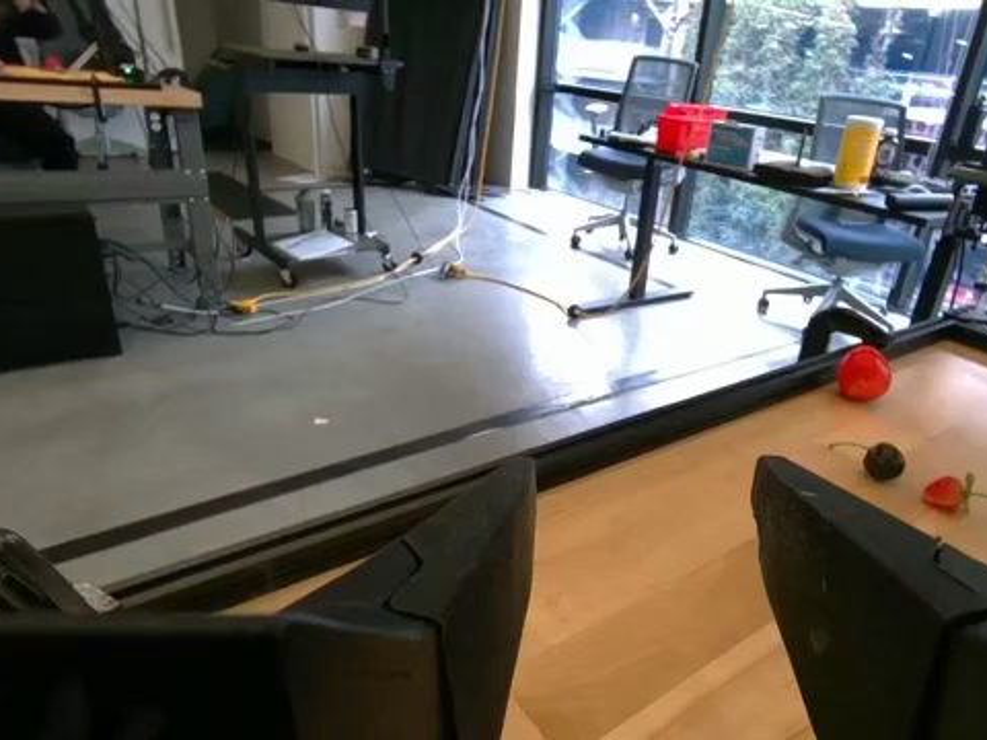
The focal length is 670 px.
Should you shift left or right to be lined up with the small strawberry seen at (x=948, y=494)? right
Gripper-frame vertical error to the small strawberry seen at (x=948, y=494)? 16.3 centimetres down
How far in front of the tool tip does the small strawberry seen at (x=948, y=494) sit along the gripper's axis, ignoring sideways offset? 28.2 centimetres
